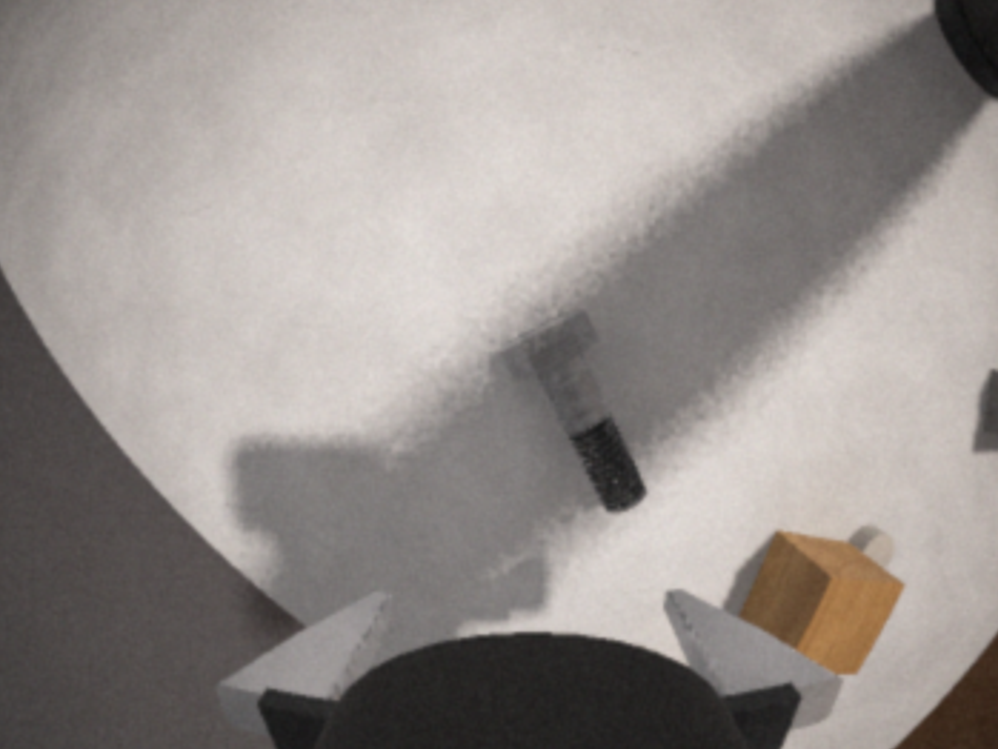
[request] What forward distance along the gripper's pointing direction separates the fingertips from the bolt? Use inches.
[reply] Roughly 2.3 inches ahead of the tips.
[request] How far ahead along the tool axis is the block at (822, 598) from the TCP? Use inches.
[reply] About 1.3 inches, forward only.
[request] the surface at (390, 247) or the cap closer to fingers
[reply] Pretty sure it's the surface at (390, 247).
[request] What up/down adjustment of the end effector, in its own frame, centers it on the block at (822, 598)? Use inches.
[reply] 1.2 inches down in the tool frame.
[request] What is the separation between the fingertips and the surface at (487, 424)? Use inches.
[reply] Approximately 3.6 inches.
